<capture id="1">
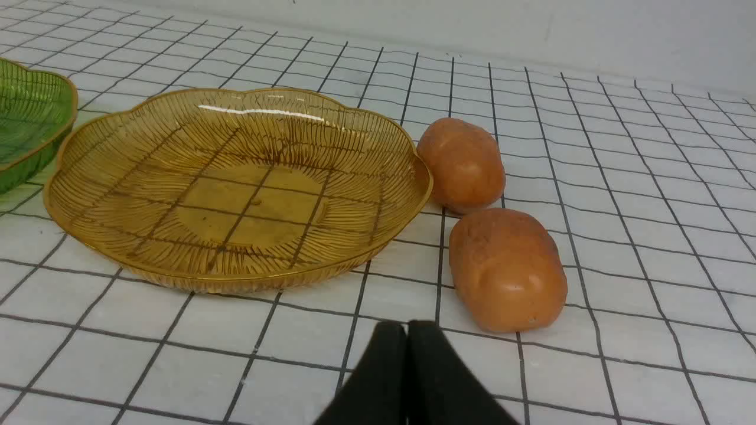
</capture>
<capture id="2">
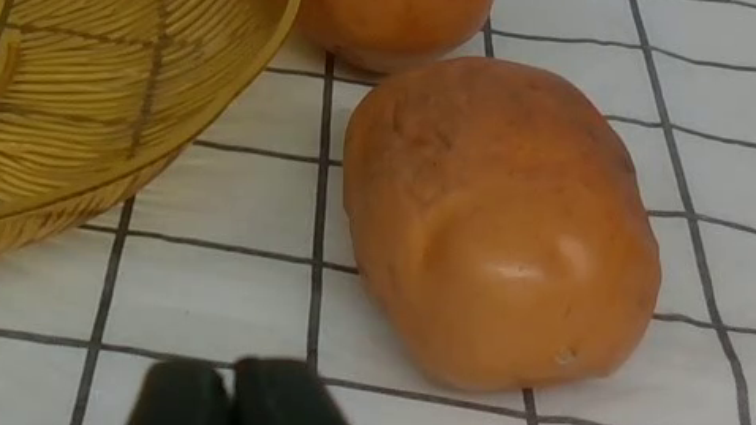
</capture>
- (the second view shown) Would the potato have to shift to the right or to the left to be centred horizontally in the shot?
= left
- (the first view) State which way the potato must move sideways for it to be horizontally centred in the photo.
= left
